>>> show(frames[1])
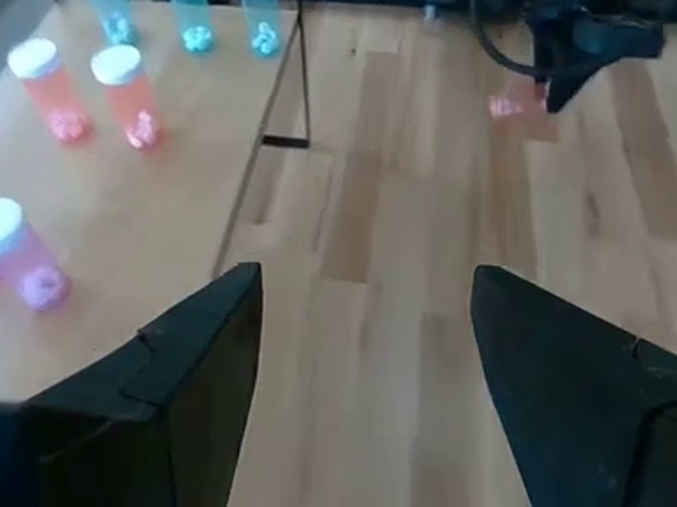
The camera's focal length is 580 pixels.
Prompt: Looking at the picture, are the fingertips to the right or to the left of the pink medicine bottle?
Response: Right.

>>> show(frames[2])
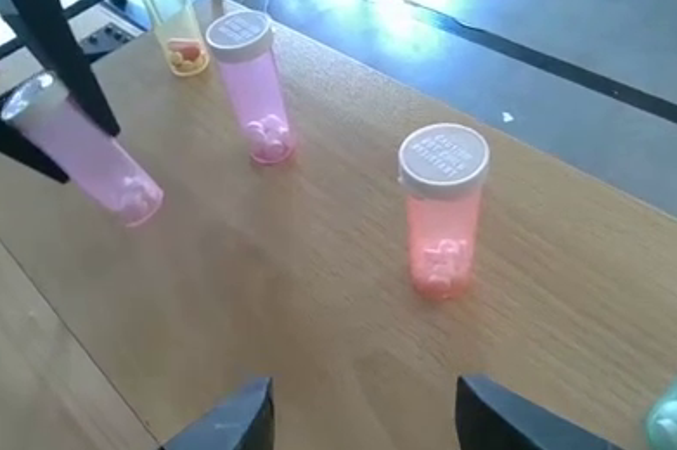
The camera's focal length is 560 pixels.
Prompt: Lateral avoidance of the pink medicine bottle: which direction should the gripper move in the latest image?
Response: Left.

